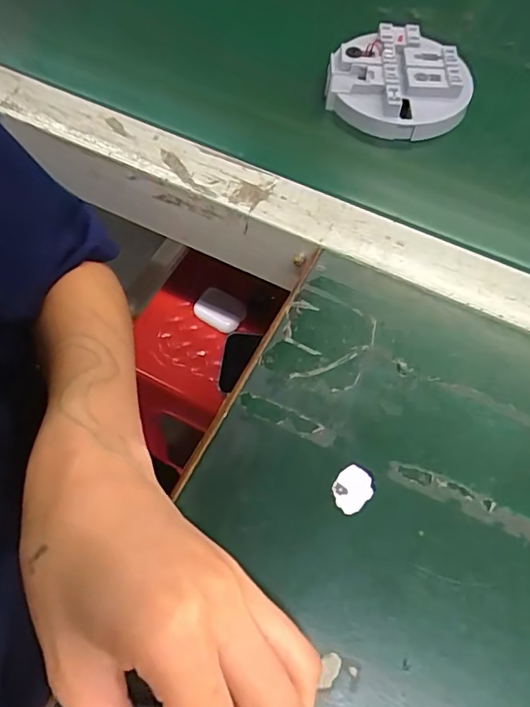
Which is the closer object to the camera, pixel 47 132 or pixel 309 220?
pixel 309 220

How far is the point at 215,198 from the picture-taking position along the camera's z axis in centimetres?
31.7

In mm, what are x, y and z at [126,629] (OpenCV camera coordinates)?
(-40, 79, 146)

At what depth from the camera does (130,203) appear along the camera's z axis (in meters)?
0.359

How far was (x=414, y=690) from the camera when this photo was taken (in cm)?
20.4

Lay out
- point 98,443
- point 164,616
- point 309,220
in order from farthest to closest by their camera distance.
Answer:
point 309,220, point 98,443, point 164,616

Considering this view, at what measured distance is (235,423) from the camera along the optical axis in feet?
0.817

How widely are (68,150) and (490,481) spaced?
0.327 meters

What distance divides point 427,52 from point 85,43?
28.88 inches

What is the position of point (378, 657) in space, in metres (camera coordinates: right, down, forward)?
(0.047, 0.126, 0.209)

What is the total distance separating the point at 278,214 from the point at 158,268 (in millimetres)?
724

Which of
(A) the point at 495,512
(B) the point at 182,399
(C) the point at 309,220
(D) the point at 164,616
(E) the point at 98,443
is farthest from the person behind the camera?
(B) the point at 182,399

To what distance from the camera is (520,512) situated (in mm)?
234

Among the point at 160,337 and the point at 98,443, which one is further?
the point at 160,337

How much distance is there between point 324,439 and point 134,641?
5.09 inches

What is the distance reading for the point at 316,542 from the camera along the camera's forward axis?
229mm

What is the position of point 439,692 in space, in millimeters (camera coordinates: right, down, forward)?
(70, 136, 203)

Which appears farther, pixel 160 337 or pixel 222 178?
pixel 160 337

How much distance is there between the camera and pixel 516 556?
8.96 inches

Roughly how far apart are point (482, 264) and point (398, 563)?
178 mm

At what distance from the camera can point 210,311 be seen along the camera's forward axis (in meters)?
0.591

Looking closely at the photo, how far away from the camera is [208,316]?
595 mm

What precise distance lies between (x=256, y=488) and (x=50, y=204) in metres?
0.192
